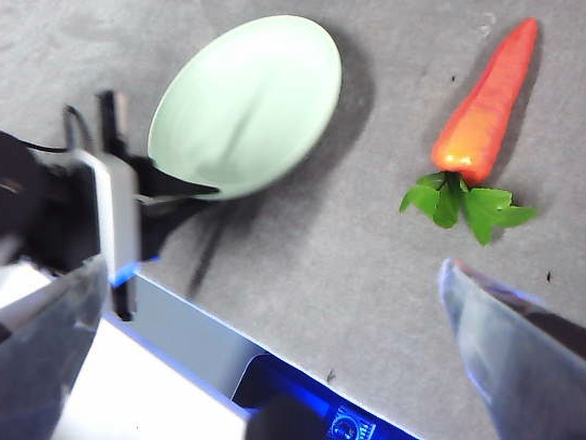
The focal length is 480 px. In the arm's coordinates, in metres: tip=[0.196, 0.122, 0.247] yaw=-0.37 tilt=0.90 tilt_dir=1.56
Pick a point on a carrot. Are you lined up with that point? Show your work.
Carrot: pixel (466, 148)
Spot straight below the gripper: (415, 361)
Offset right in the picture ≈ 0.056 m
Offset up in the picture ≈ 0.130 m
Picture right, in the arm's axes = (cos(yaw), sin(yaw)) = (cos(-0.37), sin(-0.37)) = (0.932, -0.362)
Picture up, in the arm's axes = (-sin(yaw), cos(yaw)) = (0.362, 0.932)
Move = offset right × picture right + offset up × picture up = 0.056 × (0.932, -0.362) + 0.130 × (0.362, 0.932) = (0.099, 0.101) m
Goal = tip + move = (0.196, 0.122) + (0.099, 0.101) = (0.295, 0.223) m
Distance to move = √(0.099² + 0.101²) = 0.141 m
Lined up (within 0.02 m)? 0.141 ≥ 0.02, so no
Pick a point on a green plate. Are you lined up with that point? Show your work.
Green plate: pixel (243, 111)
Spot straight below the gripper: (415, 361)
Offset right in the picture ≈ -0.136 m
Offset up in the picture ≈ 0.232 m
Picture right, in the arm's axes = (cos(yaw), sin(yaw)) = (cos(-0.37), sin(-0.37)) = (0.932, -0.362)
Picture up, in the arm's axes = (-sin(yaw), cos(yaw)) = (0.362, 0.932)
Move = offset right × picture right + offset up × picture up = -0.136 × (0.932, -0.362) + 0.232 × (0.362, 0.932) = (-0.043, 0.265) m
Goal = tip + move = (0.196, 0.122) + (-0.043, 0.265) = (0.153, 0.387) m
Distance to move = √((-0.043)² + 0.265²) = 0.268 m
Lined up (within 0.02 m)? 0.268 ≥ 0.02, so no
